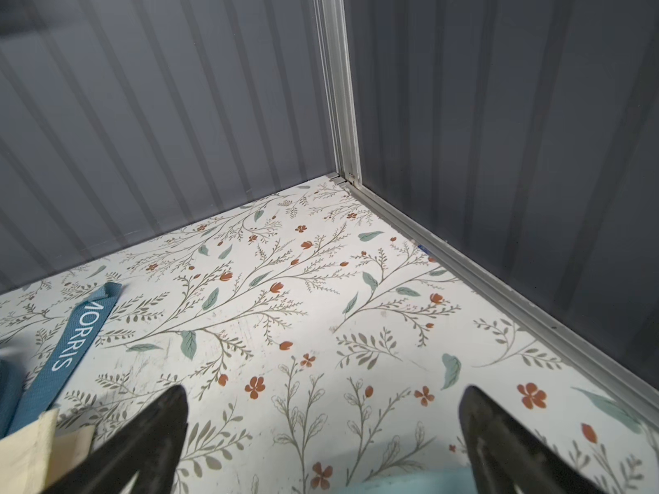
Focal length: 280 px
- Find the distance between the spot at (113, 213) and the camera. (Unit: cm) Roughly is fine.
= 45
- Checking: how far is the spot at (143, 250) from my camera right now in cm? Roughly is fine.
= 41
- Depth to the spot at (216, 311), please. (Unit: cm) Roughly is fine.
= 29
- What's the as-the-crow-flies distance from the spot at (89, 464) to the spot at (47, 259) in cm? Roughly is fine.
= 54
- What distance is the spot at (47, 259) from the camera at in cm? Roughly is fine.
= 43
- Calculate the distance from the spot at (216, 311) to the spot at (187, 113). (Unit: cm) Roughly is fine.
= 31
